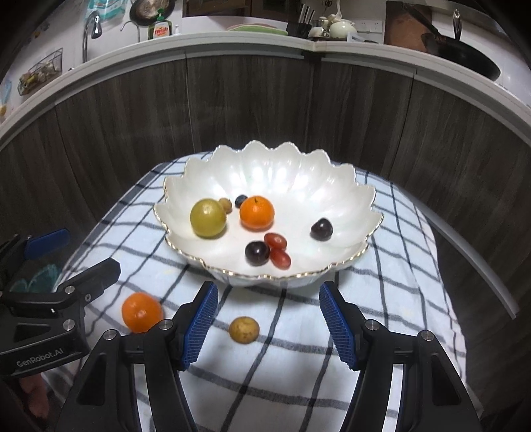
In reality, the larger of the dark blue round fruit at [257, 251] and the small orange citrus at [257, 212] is the small orange citrus.
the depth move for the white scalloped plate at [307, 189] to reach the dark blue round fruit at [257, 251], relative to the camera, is closer
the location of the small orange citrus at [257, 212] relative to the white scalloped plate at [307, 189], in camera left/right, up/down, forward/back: 0.078 m left, 0.044 m down and 0.078 m back
